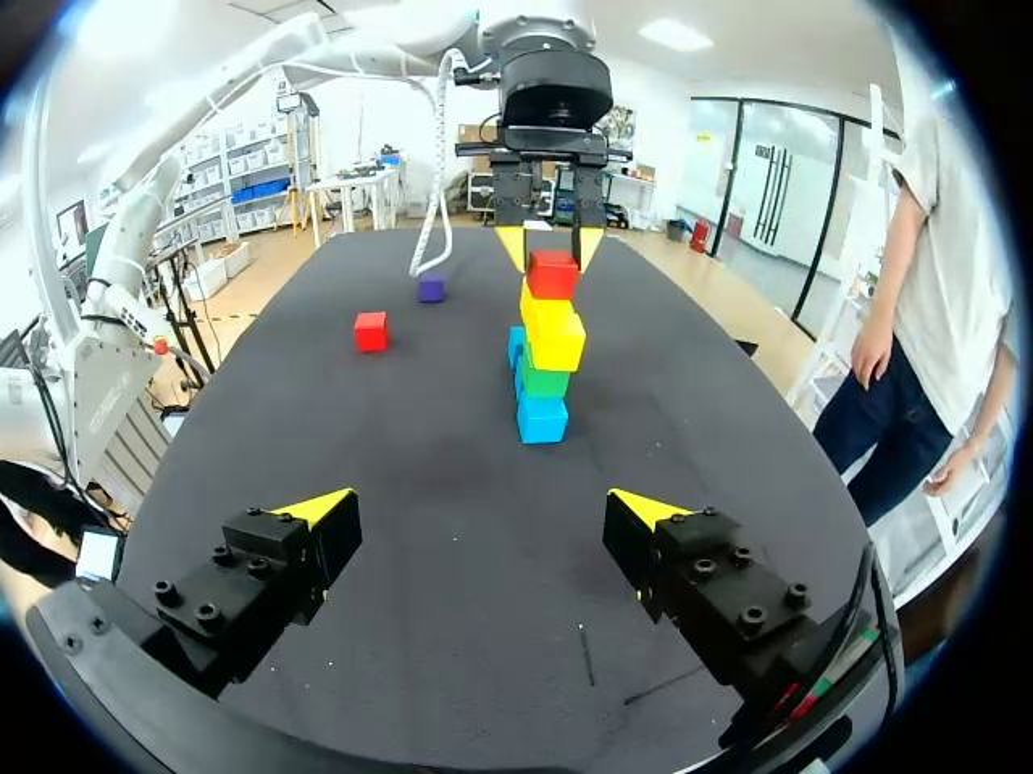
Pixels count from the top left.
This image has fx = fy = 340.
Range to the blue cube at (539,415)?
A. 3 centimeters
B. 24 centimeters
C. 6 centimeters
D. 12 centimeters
B.
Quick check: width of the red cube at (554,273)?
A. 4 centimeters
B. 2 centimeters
A.
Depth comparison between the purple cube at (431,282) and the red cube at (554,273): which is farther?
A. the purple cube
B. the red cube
A.
